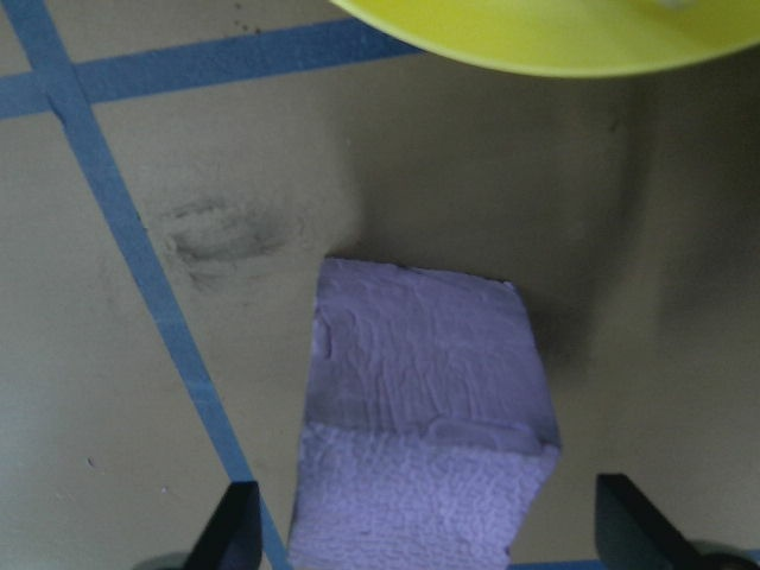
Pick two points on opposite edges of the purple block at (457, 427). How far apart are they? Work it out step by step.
Physical span ≈ 5.4 cm
Edge pixels: (304, 411), (559, 439)
Span in the image = √((559 - 304)² + (439 - 411)²) = 257 px
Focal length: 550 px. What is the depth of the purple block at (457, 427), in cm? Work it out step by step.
Depth = focal length · physical span / span in the image = 550 · 5.4 / 257 = 11.6 cm
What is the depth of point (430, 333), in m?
0.140
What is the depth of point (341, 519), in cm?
13.0
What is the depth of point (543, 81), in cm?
13.2
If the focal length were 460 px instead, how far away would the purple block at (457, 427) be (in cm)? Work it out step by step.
Depth = focal length · physical span / span in the image = 460 · 5.4 / 257 = 9.7 cm
